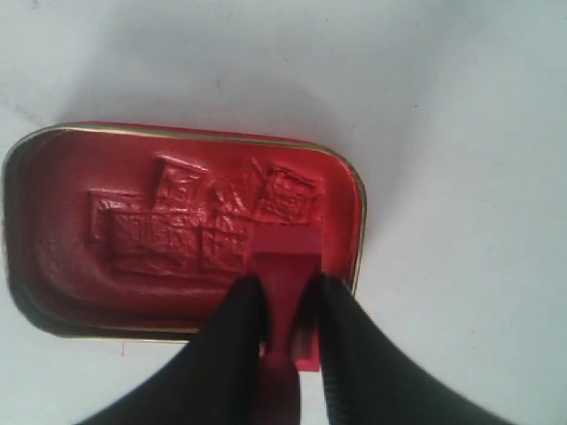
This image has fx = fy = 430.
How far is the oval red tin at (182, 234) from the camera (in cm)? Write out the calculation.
Physical span ~ 8.9 cm
Edge pixels: (178, 341), (187, 130)
Span in pixels = sqrt((187 - 178)**2 + (341 - 130)**2) = 211 px
Distance from the camera = focal length * physical span / span in pixels = 430 * 8.9 / 211 = 18.1 cm
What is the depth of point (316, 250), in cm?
11.4
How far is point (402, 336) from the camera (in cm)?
20.5
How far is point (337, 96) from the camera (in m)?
0.178
